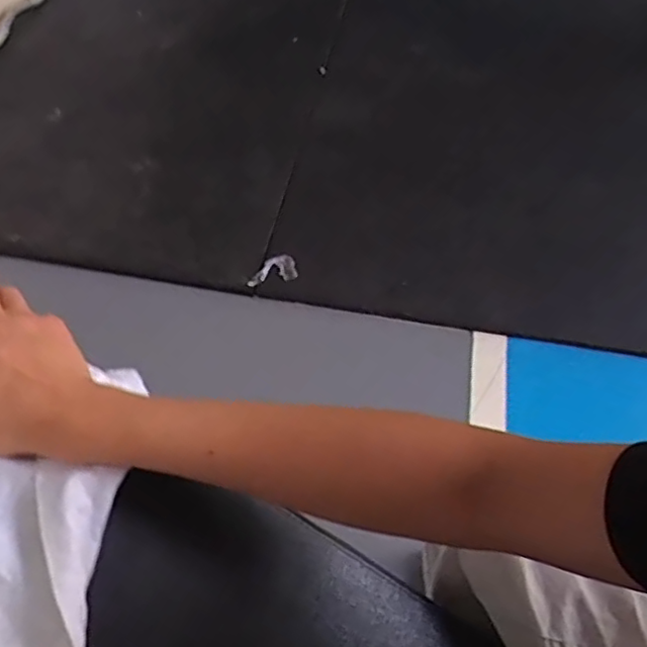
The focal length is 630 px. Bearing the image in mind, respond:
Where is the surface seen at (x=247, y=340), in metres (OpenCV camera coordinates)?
(-0.168, 0.037, 1.388)

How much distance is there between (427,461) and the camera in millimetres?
372

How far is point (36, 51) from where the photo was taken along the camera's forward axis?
1768 millimetres

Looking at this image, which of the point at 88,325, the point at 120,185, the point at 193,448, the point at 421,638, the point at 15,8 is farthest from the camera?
the point at 15,8

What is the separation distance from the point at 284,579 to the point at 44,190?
1.432m

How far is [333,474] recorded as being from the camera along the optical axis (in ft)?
1.257

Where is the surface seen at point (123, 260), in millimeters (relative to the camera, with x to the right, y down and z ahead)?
(-462, -146, 1459)

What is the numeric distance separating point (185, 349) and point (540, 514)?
112.3 cm

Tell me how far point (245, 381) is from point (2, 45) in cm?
132.7

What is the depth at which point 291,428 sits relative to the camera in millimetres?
385

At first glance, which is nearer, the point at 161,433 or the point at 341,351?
the point at 161,433

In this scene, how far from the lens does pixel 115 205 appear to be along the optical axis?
1532 millimetres

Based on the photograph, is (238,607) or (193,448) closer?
(193,448)

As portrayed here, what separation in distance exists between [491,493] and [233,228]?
1.093 m

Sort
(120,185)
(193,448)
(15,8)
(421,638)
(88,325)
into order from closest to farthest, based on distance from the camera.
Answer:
(193,448)
(421,638)
(88,325)
(120,185)
(15,8)

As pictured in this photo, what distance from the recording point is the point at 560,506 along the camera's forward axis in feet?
1.147

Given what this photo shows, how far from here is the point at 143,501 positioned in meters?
0.476

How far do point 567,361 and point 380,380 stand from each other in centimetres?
40.0

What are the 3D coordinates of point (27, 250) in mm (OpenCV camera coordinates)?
(-666, -165, 1421)

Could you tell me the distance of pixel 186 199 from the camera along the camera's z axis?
4.837 feet

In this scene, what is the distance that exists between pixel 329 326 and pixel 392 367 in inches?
6.64

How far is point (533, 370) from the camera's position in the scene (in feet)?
4.445

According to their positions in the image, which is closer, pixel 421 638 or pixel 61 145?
pixel 421 638
